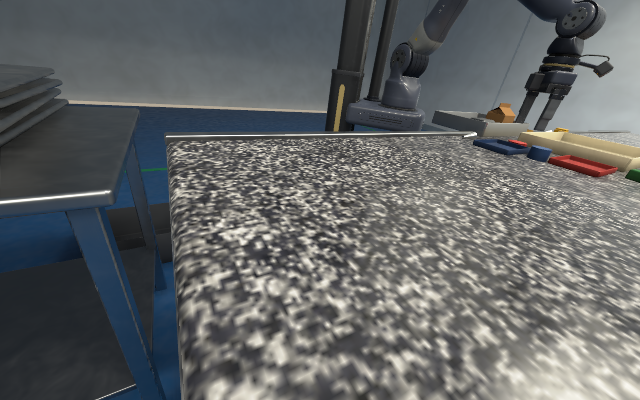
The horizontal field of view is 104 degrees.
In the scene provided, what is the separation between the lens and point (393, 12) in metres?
1.02

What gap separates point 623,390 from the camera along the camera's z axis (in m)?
0.14

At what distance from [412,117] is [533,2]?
41.5 centimetres

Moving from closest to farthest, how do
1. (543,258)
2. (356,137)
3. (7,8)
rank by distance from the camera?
(543,258) < (356,137) < (7,8)

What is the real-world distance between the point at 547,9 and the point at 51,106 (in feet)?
4.05

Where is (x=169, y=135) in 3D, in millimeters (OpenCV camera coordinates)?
(-241, -103, 402)

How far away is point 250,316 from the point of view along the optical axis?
0.483 ft

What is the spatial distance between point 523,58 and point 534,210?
5.31 metres

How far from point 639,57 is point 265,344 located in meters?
5.24

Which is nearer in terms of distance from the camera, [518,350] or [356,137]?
[518,350]

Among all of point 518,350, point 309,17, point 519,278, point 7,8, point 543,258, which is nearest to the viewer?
point 518,350

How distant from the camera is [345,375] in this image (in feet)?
0.41

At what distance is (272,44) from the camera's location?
525.2cm

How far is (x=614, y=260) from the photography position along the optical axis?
248mm

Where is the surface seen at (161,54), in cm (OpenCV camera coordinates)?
(-282.8, -259.6, 448.4)

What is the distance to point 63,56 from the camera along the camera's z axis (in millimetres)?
3937

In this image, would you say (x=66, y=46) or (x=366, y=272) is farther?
(x=66, y=46)

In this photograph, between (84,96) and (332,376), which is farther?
(84,96)

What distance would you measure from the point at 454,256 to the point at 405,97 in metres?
0.89

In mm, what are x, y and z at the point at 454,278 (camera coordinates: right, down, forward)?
(106, 62, 197)

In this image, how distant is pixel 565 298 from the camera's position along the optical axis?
0.630 ft

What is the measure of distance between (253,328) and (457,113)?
1.10 m

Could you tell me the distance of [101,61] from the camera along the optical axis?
416.3 cm
